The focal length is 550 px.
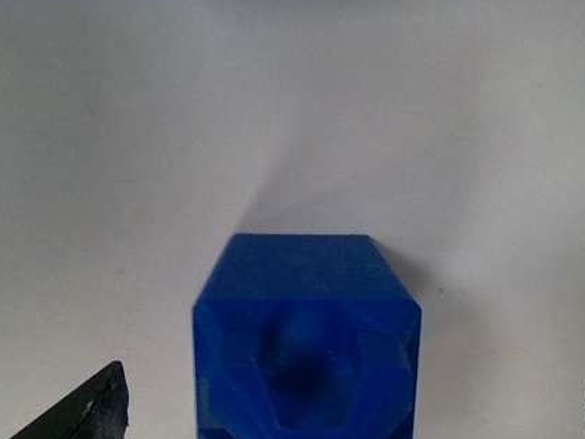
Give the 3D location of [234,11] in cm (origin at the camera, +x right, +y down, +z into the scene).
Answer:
(-1.6, -5.7, 15.4)

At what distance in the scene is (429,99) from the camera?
0.160 m

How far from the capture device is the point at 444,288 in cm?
17.0

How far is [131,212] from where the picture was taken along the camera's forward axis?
16.1 cm

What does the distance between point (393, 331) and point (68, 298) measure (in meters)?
0.107

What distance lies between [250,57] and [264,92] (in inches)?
0.40

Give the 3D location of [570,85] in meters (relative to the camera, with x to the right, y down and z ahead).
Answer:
(0.082, -0.039, 0.162)

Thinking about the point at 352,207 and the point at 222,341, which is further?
the point at 352,207

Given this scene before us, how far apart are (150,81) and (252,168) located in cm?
3.7

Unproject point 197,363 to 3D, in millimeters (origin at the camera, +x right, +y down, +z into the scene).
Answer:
(-17, 26, 98)

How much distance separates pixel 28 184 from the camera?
0.159 metres

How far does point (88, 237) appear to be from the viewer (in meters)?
0.162

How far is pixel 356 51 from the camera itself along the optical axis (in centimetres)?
15.8

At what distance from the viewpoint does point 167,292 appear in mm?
166

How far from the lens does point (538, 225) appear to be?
16.8 centimetres

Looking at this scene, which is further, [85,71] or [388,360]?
[85,71]

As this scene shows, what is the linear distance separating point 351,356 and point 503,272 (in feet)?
0.301

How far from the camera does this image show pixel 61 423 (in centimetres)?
7.9

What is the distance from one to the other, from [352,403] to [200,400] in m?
0.027

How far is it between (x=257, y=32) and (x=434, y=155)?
6.2 cm

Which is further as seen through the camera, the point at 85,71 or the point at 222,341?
the point at 85,71
